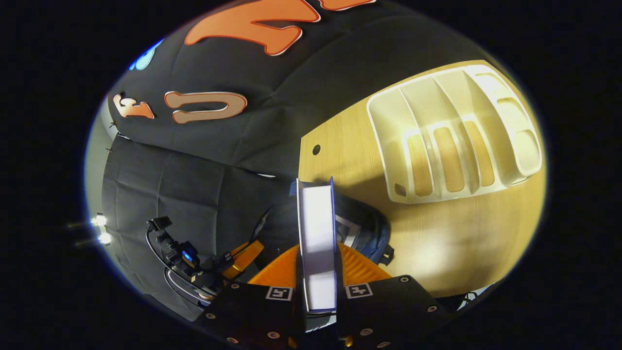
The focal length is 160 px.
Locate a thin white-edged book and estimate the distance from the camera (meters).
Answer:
(317, 243), 0.122 meters

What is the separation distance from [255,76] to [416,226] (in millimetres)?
619

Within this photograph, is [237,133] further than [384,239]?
Yes

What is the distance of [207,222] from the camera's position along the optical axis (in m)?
0.763

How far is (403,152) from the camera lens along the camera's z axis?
363mm

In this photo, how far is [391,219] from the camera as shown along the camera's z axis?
1.176 feet

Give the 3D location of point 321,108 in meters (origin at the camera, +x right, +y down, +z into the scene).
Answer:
(0.041, -0.317, 0.562)

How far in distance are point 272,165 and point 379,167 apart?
625 millimetres

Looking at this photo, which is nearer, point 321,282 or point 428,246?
point 321,282

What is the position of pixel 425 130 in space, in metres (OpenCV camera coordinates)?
(0.305, -0.148, 0.311)

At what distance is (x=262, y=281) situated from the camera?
0.074 m

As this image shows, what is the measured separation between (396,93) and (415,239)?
1.239 ft

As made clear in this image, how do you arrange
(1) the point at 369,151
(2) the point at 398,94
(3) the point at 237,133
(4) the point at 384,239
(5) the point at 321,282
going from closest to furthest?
(5) the point at 321,282
(2) the point at 398,94
(4) the point at 384,239
(1) the point at 369,151
(3) the point at 237,133

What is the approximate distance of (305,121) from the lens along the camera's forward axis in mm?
619

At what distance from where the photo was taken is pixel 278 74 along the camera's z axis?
0.338 meters

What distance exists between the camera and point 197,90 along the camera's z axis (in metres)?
0.307

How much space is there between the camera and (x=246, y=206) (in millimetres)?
919

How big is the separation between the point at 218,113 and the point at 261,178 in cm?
57.8
